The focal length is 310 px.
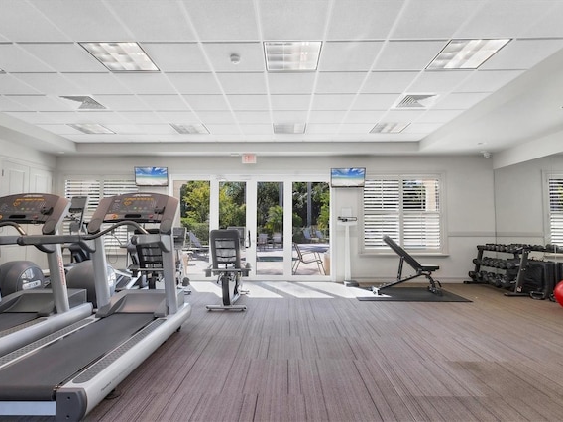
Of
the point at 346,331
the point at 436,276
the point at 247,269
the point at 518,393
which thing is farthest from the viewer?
the point at 436,276

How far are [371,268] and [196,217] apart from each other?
414cm

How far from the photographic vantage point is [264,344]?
11.0 ft

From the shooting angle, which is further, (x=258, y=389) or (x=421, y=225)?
(x=421, y=225)

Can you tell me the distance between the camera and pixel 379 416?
6.84 ft

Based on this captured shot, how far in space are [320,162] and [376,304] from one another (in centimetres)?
345

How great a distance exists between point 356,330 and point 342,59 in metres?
3.14

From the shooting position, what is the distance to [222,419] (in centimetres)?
203

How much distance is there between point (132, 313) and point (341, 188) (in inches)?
199

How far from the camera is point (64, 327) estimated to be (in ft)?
10.4

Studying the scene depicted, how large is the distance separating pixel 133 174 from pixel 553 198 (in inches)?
345

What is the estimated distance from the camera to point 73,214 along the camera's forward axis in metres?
5.20

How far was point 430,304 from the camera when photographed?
200 inches

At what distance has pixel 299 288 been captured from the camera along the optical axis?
20.8ft

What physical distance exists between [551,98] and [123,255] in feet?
26.8

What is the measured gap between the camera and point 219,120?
535cm

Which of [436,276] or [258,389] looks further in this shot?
[436,276]

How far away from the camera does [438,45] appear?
314cm

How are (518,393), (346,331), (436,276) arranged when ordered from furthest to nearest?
(436,276) > (346,331) > (518,393)

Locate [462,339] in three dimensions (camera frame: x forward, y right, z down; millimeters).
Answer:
(3503, 2025, 1436)

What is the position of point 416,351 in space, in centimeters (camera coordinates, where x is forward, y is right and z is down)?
(316, 137, 142)

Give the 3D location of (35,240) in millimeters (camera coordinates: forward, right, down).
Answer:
(2835, -2256, 268)

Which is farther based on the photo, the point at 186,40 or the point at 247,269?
the point at 247,269
